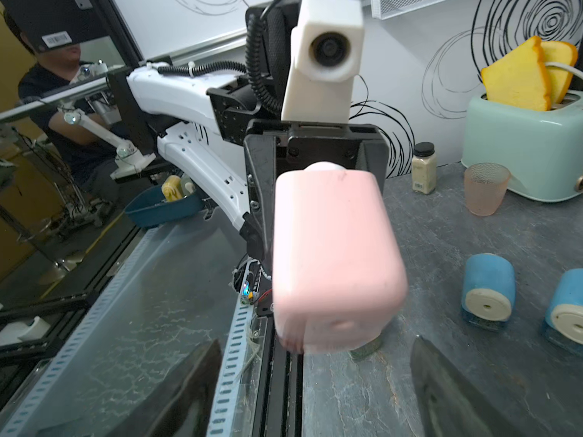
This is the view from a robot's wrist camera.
<question>What's the left-right and up-down distance between where the gripper is pointing and the pink sharpener near [339, 282]?
[a] right by 0.8 centimeters and down by 2.3 centimeters
[b] right by 0.8 centimeters and up by 2.3 centimeters</question>
<answer>b</answer>
<question>What is the projected distance from the fingertips to the pink sharpener near [339, 282] along the approach direction?</question>
<answer>0.9 centimeters.</answer>
